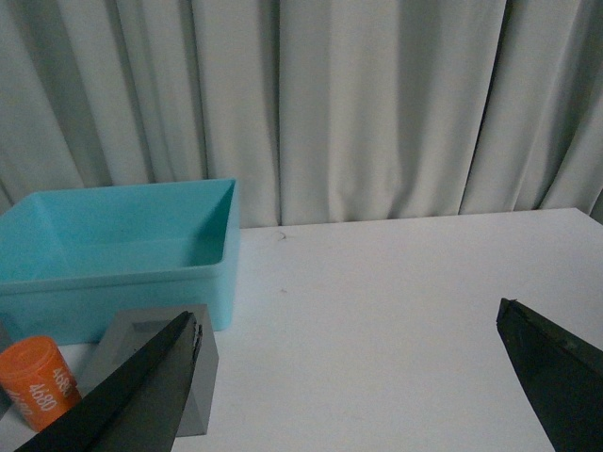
Pulling the square-recess gray cube at pixel (133, 327) to centre it in the picture: is the leading edge its right or left side?
Answer:
right
Sliding the square-recess gray cube at pixel (133, 327) straight sideways in the image until it meets the orange cylinder at pixel (36, 379), which direction would it travel: right or left?
Answer:
left
